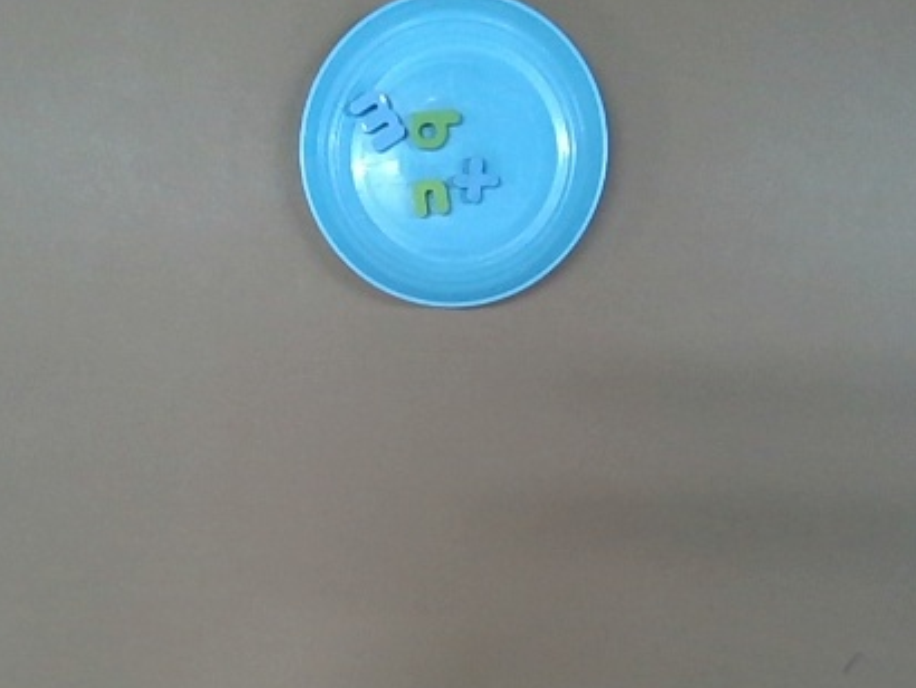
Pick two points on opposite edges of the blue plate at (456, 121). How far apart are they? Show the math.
True span: about 19.8 cm
Opposite edges: (300, 147), (606, 147)
Span in pixels = 606 - 300 = 306 px
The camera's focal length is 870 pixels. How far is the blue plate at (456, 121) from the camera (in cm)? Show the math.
Depth = focal length * true span / span in pixels = 870 * 19.8 / 306 = 56.3 cm
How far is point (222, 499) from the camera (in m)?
0.637
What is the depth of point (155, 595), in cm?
65.4
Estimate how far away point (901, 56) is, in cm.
56.5
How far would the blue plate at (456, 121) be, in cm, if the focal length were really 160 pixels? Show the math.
Depth = focal length * true span / span in pixels = 160 * 19.8 / 306 = 10.4 cm
